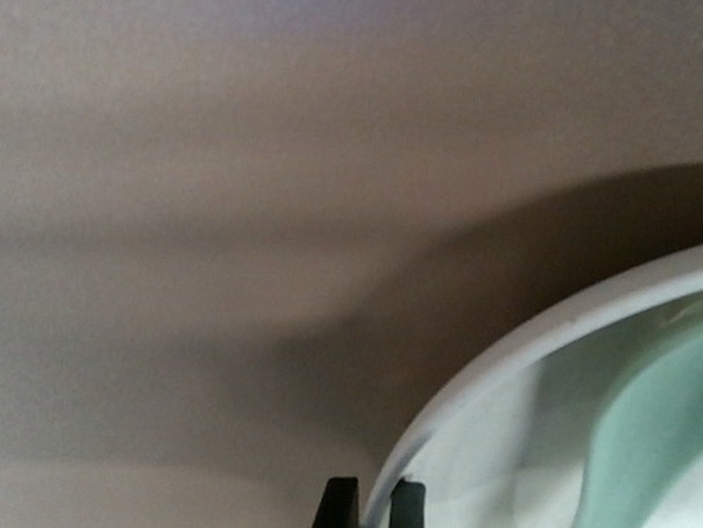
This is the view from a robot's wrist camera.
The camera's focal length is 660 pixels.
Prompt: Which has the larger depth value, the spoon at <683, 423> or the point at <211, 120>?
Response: The spoon at <683, 423>

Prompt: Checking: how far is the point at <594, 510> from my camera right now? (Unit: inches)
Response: 6 inches

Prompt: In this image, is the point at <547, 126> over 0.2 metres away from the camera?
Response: No

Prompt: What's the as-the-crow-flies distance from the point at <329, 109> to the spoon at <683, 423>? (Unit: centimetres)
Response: 10 centimetres

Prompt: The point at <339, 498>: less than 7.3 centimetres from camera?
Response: No

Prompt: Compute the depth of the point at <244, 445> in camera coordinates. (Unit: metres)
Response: 0.16 metres

